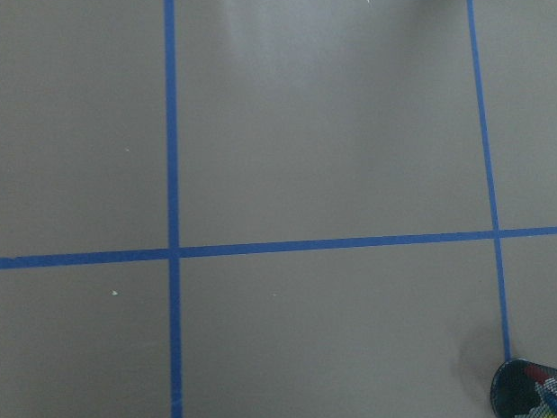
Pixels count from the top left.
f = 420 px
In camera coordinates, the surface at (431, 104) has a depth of 52.2 centimeters.
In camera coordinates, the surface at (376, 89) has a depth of 49.8 centimeters.
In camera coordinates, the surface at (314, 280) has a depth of 44.2 centimeters.
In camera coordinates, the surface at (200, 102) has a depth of 42.2 centimeters.
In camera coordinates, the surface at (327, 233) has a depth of 45.4 centimeters.
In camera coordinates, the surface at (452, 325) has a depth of 49.3 centimeters.
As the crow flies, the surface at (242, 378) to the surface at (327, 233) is 17.1 centimeters.
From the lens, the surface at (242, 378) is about 40.4 centimeters away.
